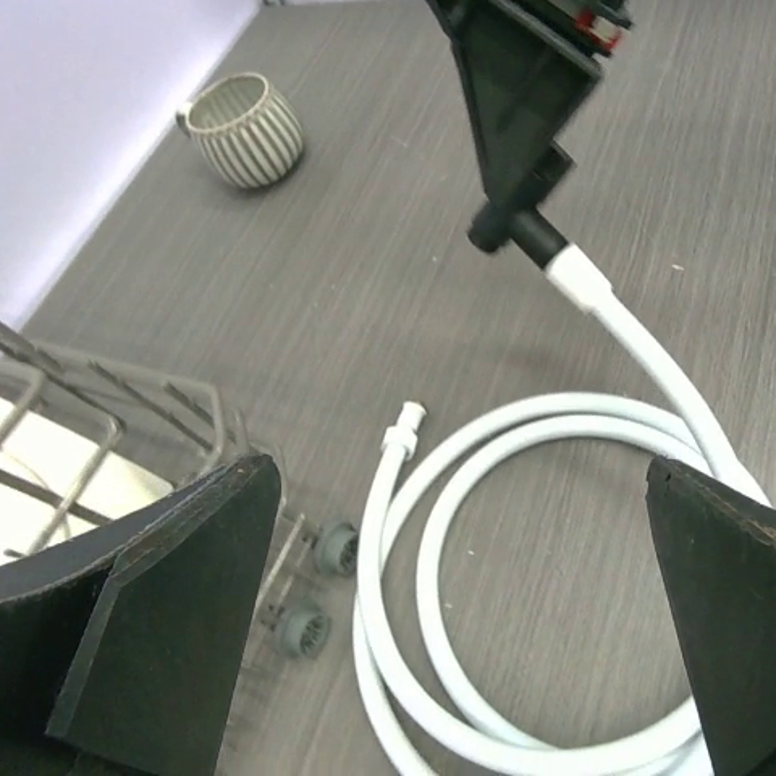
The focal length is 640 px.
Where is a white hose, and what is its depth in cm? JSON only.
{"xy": [666, 747], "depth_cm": 30.5}
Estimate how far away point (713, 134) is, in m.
0.51
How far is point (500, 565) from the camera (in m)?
0.39
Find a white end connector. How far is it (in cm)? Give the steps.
Location: (569, 270)
Endpoints: (556, 256), (601, 301)
Size in the image = sqrt((601 - 556)^2 + (301 - 256)^2) = 64 px
Physical size: about 3.2 cm
Distance = focal length * physical size / size in the image = 640 * 3.2 / 64 = 32.0 cm
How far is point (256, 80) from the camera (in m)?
0.60
